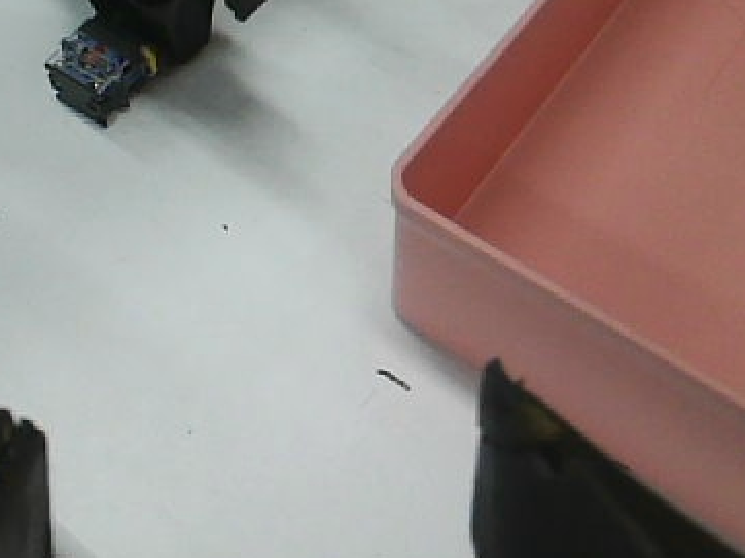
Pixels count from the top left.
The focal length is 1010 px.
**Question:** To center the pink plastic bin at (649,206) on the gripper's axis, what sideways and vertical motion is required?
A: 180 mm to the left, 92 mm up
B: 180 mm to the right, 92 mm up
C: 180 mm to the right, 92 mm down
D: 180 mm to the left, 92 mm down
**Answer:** C: 180 mm to the right, 92 mm down

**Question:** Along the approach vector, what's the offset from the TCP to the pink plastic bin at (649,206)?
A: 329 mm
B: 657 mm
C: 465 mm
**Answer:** A: 329 mm

